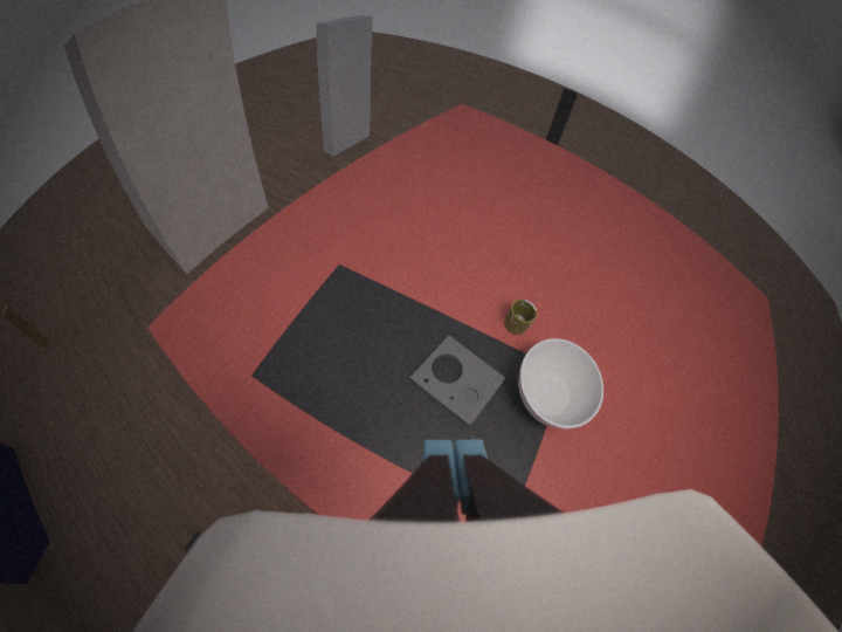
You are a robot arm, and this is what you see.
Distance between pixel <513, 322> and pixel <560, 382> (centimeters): 10 centimetres
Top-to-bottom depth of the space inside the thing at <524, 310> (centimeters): 3 centimetres
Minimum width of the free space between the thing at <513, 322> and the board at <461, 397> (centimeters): 6 centimetres
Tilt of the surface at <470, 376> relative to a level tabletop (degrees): 0°
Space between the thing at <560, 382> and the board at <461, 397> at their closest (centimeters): 2 centimetres
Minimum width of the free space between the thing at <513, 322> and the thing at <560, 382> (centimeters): 3 centimetres
